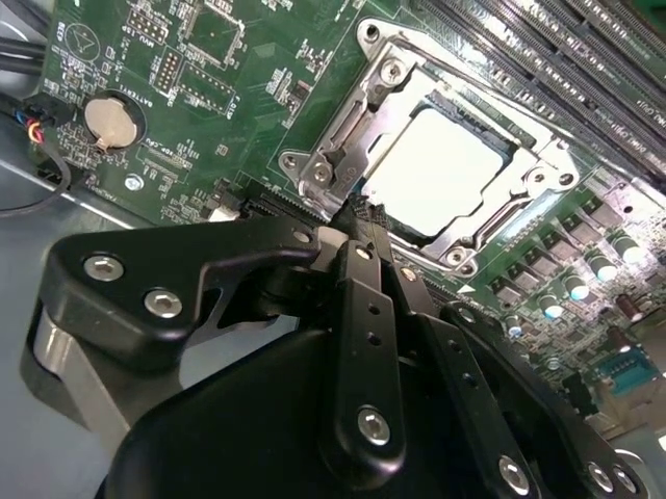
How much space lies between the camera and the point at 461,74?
14.1cm

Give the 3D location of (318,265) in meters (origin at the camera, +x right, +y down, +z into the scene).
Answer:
(-0.003, 0.005, 0.114)

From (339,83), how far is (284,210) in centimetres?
5.7

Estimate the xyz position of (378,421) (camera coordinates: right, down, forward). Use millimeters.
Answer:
(7, 27, 64)

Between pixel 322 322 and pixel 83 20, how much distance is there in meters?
0.14

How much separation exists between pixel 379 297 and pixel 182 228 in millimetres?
48

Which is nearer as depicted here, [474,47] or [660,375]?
[474,47]

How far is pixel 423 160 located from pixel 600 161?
0.07 metres

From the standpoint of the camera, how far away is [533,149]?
0.15 meters

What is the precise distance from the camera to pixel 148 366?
69 millimetres

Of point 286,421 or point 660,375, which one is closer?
point 286,421

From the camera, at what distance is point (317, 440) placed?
0.208 feet

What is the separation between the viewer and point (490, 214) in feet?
0.55

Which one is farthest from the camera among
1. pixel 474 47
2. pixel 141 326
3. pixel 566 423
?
pixel 474 47

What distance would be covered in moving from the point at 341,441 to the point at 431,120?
4.61 inches

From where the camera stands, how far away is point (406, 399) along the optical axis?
0.266 ft

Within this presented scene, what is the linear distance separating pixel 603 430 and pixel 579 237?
0.12m

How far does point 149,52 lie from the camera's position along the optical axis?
14.6 cm

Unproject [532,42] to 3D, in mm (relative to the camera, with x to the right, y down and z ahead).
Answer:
(66, -67, 133)

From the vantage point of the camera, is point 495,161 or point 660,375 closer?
point 495,161

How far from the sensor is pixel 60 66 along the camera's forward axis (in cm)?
15.2

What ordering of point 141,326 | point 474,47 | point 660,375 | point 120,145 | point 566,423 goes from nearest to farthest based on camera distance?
point 141,326 < point 566,423 < point 474,47 < point 120,145 < point 660,375

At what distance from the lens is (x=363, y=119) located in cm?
14.8
